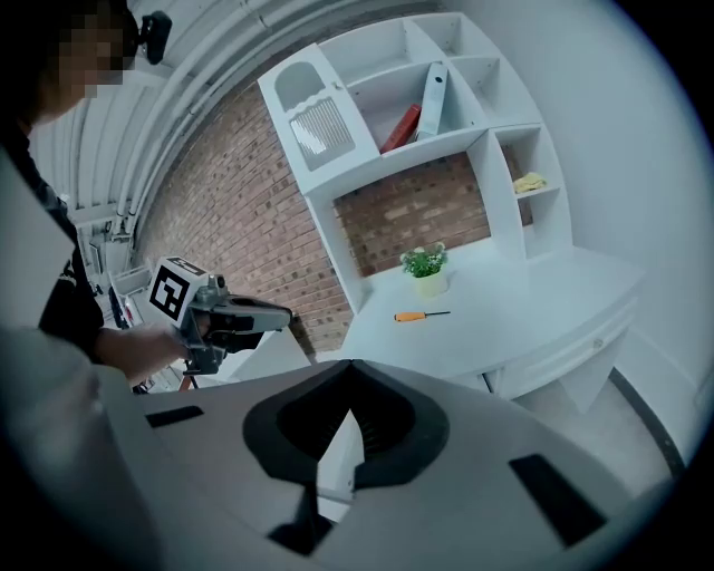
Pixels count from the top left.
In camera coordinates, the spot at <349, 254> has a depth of eighty-two centimetres.
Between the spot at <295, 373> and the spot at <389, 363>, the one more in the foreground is the spot at <295, 373>.
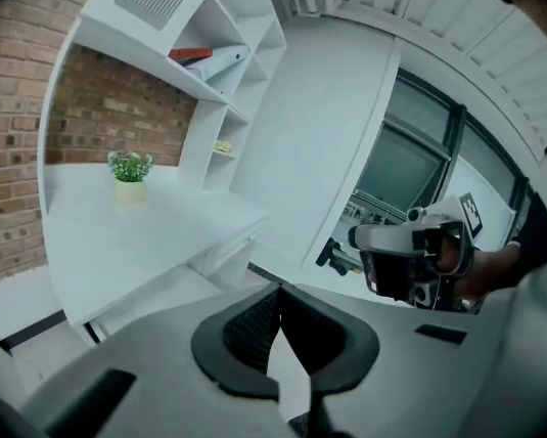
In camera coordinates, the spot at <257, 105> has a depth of eighty-six centimetres.
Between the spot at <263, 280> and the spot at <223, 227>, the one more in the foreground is the spot at <223, 227>.
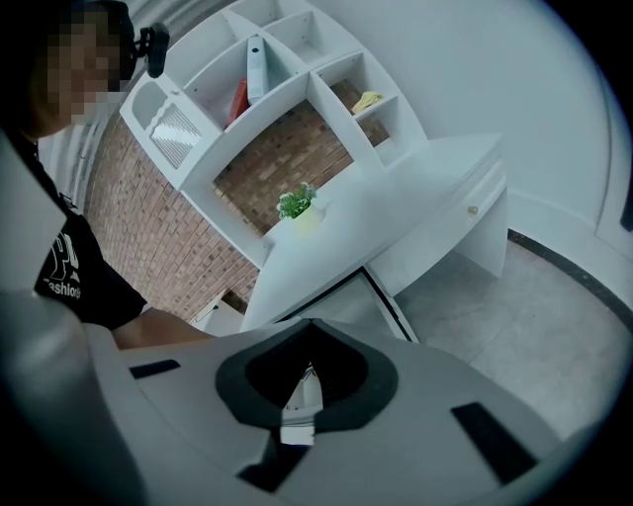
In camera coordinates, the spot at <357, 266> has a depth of twenty-nine centimetres.
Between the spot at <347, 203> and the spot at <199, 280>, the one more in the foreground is the spot at <347, 203>.
